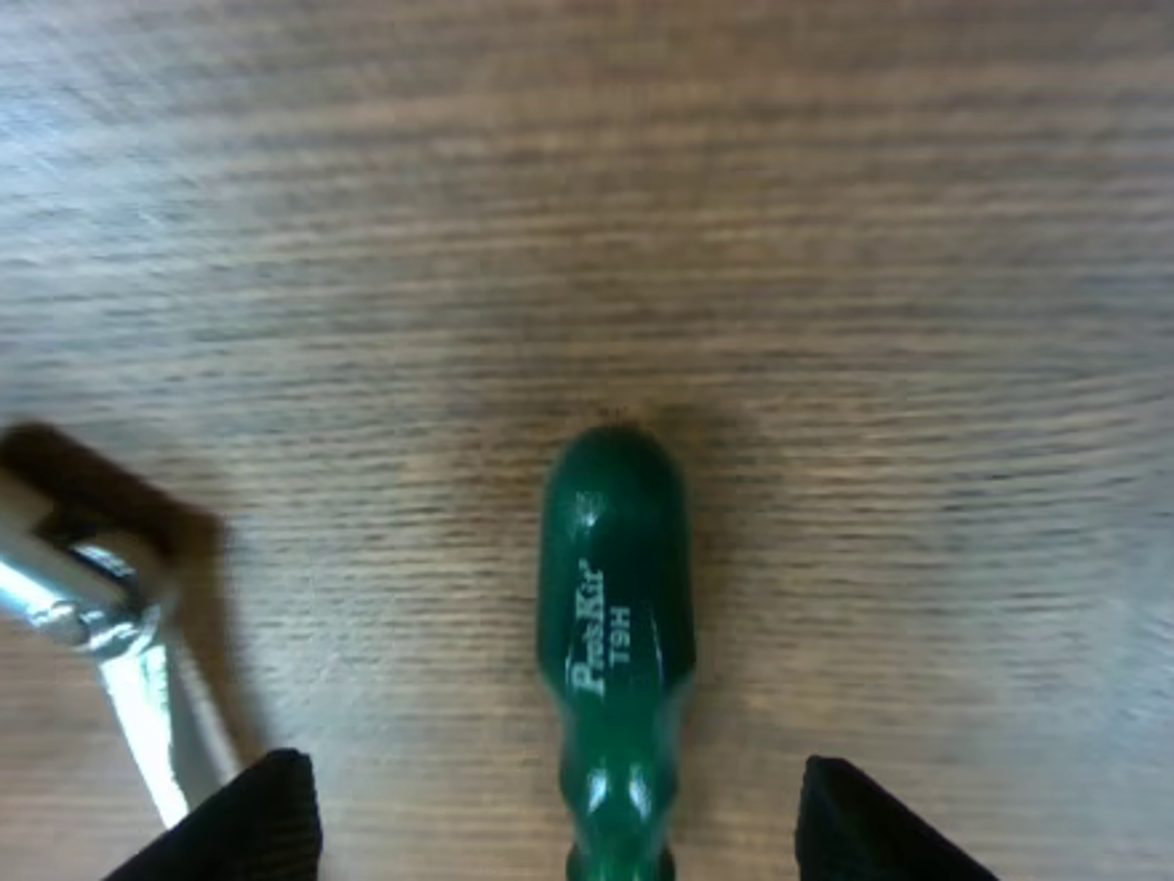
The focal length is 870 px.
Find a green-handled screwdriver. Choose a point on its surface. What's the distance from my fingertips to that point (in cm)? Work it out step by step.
Where the fingertips would meet: pixel (555, 795), depth ≈ 9.5 cm
Green-handled screwdriver: pixel (615, 631), depth ≈ 9.4 cm
Ahead = object depth − fingertip depth = 9.4 − 9.5 = -0.1 cm
Right of the fingertips ≈ 0.6 cm
Down from the fingertips ≈ -1.8 cm
Straight-line distance = √(ahead² + right² + down²) = √((-0.1)² + 0.6² + (-1.8)²) = 1.9 cm
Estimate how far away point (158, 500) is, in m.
0.12
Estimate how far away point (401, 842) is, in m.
0.14
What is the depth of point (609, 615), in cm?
9.4
